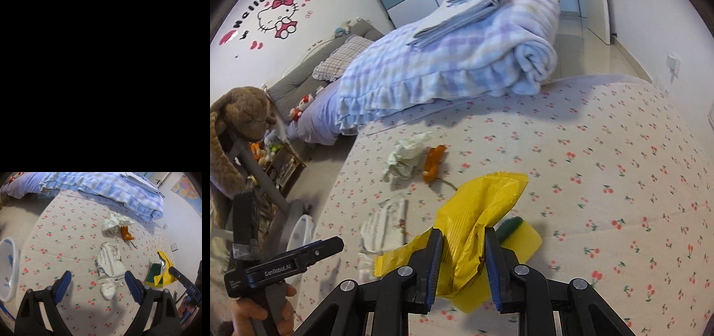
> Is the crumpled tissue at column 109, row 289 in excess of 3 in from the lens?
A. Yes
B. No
A. Yes
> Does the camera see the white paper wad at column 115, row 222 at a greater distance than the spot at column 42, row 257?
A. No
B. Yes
B. Yes
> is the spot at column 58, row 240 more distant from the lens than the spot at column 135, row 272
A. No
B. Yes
A. No
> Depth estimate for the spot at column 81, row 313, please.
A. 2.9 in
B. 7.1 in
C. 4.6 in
C. 4.6 in
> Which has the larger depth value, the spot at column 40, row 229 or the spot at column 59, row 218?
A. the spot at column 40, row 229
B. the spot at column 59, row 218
B. the spot at column 59, row 218
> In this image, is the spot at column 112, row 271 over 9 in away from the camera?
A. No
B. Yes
A. No
